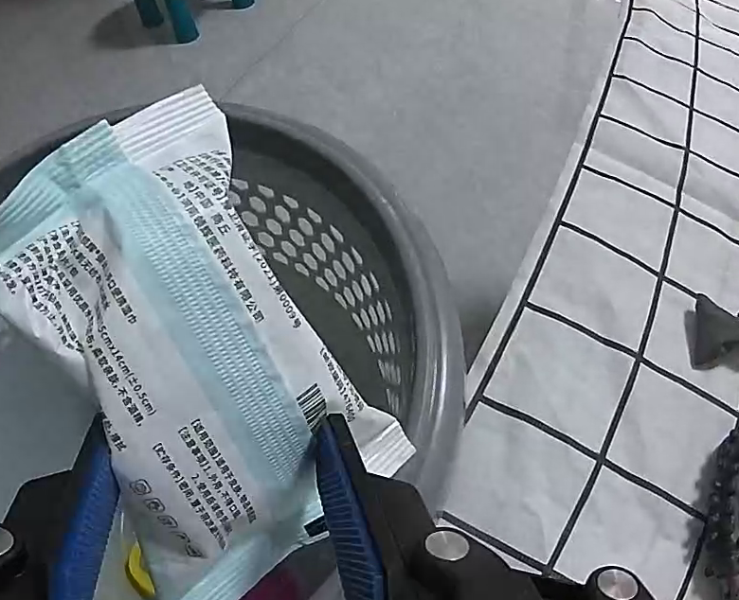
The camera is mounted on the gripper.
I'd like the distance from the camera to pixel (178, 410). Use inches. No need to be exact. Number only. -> 4
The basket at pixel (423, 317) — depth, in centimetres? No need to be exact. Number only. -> 18
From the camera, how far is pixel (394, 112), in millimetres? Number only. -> 940
